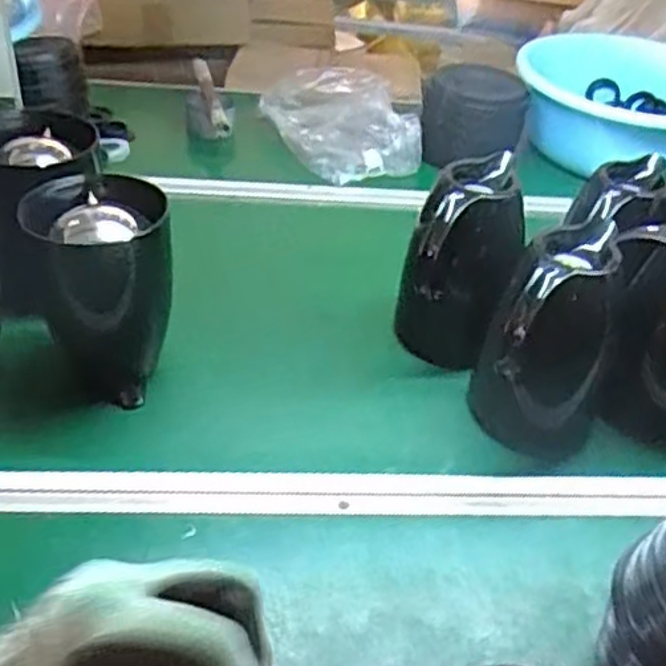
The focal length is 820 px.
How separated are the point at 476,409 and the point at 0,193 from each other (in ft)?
1.690

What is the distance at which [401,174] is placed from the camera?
4.083 ft

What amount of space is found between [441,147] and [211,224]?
426 millimetres

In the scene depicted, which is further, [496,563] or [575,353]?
[575,353]

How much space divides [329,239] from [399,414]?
0.255 m

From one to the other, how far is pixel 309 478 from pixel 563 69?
3.234 feet

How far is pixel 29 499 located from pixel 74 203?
10.71 inches

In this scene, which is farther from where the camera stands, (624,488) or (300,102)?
(300,102)

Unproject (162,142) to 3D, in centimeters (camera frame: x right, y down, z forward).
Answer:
(-26.5, -29.7, 128.7)

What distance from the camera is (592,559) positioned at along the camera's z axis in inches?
27.73

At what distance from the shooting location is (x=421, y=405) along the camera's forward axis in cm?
86.3

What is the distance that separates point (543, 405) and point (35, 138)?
23.13 inches

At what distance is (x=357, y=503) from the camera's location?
738 millimetres

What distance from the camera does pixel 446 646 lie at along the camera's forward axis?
2.076ft

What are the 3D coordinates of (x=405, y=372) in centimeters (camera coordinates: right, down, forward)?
(7.9, 4.3, 89.4)

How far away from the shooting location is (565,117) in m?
1.240

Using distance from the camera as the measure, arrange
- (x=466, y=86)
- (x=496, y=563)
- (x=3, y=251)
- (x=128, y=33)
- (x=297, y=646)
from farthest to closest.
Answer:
(x=128, y=33)
(x=466, y=86)
(x=3, y=251)
(x=496, y=563)
(x=297, y=646)

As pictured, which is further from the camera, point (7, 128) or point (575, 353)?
point (7, 128)

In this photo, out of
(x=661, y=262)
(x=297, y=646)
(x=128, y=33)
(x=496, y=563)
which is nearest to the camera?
(x=297, y=646)

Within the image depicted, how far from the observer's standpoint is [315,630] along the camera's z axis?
25.01 inches

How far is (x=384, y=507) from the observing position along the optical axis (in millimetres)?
738

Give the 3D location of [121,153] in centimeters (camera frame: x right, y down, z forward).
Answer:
(-31.4, -26.7, 122.7)

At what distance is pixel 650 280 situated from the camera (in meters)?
0.781
